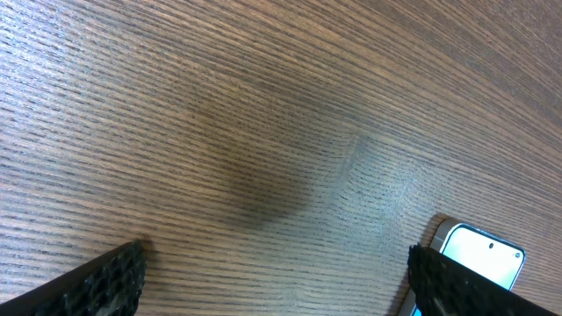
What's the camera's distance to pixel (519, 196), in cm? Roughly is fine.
17 cm

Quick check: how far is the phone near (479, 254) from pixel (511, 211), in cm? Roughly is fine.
4 cm

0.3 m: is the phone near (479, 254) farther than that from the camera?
no

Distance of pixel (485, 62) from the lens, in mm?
142 mm

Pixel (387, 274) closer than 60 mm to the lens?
no

